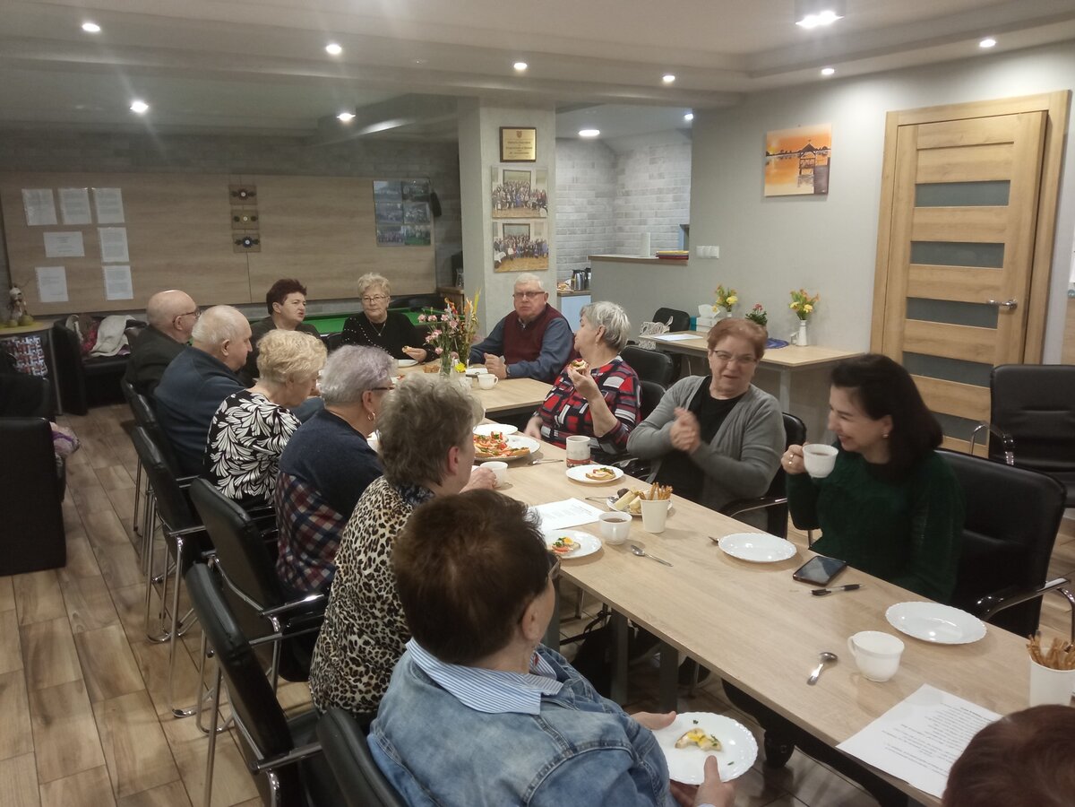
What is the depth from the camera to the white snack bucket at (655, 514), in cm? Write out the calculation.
Edge pixels: (655, 499), (655, 534)
Physical span across the line of sight ~ 9.9 cm
Span in pixels = 534 - 499 = 35 px
Focal length ~ 840 px
Depth = focal length * physical span / span in pixels = 840 * 9.9 / 35 = 237.6 cm
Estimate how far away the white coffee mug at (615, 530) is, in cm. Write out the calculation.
Edge pixels: (615, 511), (615, 545)
Physical span across the line of sight ~ 9.5 cm
Span in pixels = 545 - 511 = 34 px
Depth = focal length * physical span / span in pixels = 840 * 9.5 / 34 = 234.7 cm
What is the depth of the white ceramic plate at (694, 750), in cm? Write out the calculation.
Edge pixels: (660, 747), (758, 747)
Physical span across the line of sight ~ 17.0 cm
Span in pixels = 758 - 660 = 98 px
Depth = focal length * physical span / span in pixels = 840 * 17.0 / 98 = 145.7 cm
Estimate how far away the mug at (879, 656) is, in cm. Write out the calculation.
Edge pixels: (848, 647), (904, 647)
Physical span across the line of sight ~ 10.7 cm
Span in pixels = 904 - 848 = 56 px
Depth = focal length * physical span / span in pixels = 840 * 10.7 / 56 = 160.5 cm
